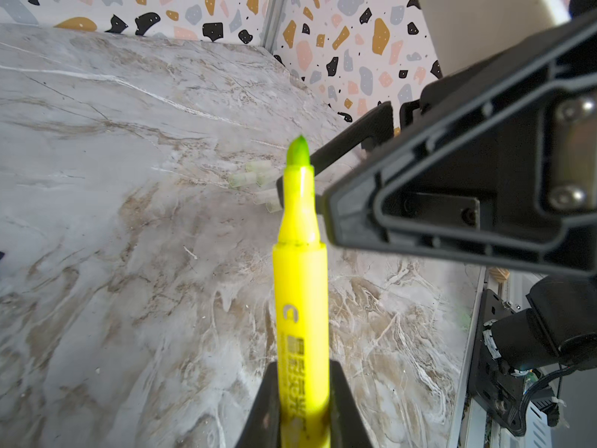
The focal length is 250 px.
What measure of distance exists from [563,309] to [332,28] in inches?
26.66

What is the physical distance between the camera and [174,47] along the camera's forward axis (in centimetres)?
49.5

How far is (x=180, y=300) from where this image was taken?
0.750 feet

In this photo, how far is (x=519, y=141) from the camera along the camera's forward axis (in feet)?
0.239

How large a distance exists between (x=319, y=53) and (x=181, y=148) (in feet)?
1.639

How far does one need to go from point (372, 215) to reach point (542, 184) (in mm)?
53

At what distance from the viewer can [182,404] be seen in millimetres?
186

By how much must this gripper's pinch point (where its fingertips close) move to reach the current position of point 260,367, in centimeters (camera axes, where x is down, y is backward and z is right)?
(6.4, -12.9, -3.6)

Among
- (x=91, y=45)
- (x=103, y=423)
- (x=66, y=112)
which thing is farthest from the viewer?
(x=91, y=45)

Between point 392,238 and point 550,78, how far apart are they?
0.175 feet

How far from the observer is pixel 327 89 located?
0.690 m

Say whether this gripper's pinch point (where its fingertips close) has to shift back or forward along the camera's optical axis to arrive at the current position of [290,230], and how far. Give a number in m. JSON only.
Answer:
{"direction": "back", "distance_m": 0.028}

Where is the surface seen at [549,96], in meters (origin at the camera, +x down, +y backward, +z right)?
(-0.031, -0.065, 0.066)

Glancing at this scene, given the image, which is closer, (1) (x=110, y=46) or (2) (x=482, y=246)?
(2) (x=482, y=246)

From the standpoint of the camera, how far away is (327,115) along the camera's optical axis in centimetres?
58.9

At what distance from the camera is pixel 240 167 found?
367 millimetres

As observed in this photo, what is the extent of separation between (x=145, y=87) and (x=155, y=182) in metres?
0.182

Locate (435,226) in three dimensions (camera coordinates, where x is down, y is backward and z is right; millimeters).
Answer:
(1, -72, 40)

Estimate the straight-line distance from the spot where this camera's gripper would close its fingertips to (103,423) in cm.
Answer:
16.4

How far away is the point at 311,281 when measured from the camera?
6.2 centimetres

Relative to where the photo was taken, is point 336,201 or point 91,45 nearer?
point 336,201

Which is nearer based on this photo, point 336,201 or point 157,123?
point 336,201

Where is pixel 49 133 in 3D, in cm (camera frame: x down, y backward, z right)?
(-9.0, -28.3, -26.2)

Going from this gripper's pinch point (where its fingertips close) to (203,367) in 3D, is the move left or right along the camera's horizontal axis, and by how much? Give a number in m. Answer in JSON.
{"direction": "left", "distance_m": 0.080}

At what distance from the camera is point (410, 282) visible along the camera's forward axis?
36.1 cm

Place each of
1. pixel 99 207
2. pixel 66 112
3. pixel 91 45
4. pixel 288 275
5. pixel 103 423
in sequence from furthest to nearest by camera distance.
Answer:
pixel 91 45, pixel 66 112, pixel 99 207, pixel 103 423, pixel 288 275

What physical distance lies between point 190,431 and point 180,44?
0.589 m
